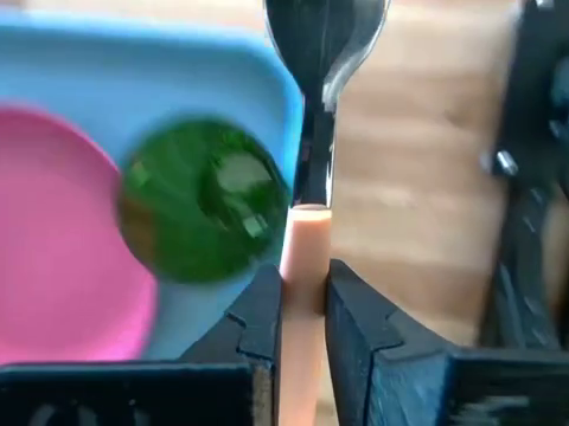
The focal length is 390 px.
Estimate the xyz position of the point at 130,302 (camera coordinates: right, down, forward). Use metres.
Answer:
(-0.130, 0.075, 0.317)

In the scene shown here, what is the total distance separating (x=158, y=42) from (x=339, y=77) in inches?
9.61

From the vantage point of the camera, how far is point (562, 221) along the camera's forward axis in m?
0.293

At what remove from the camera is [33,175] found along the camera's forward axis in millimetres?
312

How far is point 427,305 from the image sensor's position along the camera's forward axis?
0.314 meters

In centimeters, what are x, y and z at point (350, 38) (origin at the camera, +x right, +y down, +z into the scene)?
(1.4, -3.9, 8.6)

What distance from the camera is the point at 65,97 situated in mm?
307

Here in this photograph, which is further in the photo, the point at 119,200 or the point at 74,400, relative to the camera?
the point at 119,200

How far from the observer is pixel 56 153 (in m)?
0.304

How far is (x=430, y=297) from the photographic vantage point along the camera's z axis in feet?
1.028

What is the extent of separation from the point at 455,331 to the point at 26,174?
1.241ft

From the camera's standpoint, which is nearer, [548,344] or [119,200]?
[119,200]

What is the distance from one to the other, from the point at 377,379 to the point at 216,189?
14.8 centimetres

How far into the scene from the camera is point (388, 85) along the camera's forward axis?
0.293m

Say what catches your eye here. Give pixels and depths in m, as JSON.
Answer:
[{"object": "fork", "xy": [325, 71], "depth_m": 0.088}]

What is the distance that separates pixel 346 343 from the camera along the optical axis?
77 millimetres

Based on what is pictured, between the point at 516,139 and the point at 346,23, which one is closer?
the point at 346,23

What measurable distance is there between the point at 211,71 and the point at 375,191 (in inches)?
6.21
